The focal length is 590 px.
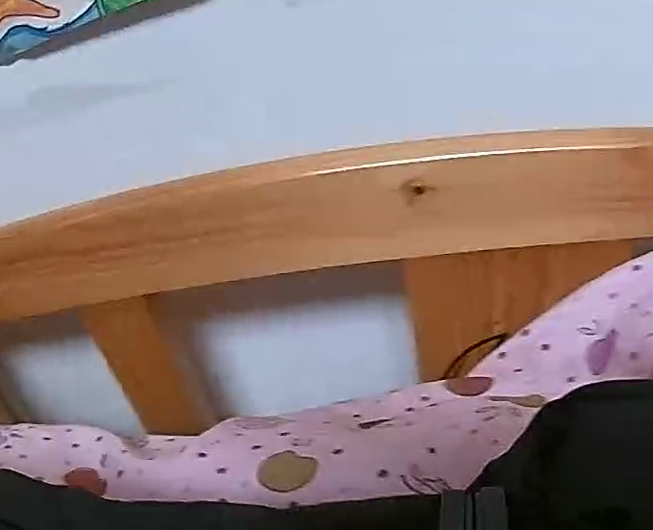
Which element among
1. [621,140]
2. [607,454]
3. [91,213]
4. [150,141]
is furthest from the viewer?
[150,141]

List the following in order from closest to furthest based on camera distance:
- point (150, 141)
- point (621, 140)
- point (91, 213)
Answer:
point (621, 140) → point (91, 213) → point (150, 141)

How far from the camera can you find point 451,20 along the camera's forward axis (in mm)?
283

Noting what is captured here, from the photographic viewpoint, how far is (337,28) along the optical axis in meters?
0.291

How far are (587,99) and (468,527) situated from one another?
0.266 metres

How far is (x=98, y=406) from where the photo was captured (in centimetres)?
40.7

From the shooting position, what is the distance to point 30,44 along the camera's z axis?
0.302 metres

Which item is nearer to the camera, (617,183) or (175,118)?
(617,183)

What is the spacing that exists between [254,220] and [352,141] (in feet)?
0.254

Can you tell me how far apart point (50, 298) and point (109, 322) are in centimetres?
3.9

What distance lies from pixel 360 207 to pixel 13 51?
0.236 m

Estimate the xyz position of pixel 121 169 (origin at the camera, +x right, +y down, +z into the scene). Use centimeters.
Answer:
(-12.5, -6.0, 34.3)

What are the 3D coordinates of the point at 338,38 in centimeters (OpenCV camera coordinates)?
(0.2, -11.8, 29.4)

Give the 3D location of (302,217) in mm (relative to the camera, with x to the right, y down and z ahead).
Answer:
(-11, -22, 278)

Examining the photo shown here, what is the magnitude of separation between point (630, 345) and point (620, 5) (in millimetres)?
194

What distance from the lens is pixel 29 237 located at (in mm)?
301

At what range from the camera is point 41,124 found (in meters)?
0.330

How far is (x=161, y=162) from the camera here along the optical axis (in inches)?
13.29

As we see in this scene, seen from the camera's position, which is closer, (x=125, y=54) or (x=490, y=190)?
(x=490, y=190)

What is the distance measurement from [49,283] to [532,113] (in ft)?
0.920

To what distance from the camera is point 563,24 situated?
10.83 inches

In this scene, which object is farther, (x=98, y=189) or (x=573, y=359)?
(x=98, y=189)

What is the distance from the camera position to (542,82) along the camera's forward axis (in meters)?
0.293
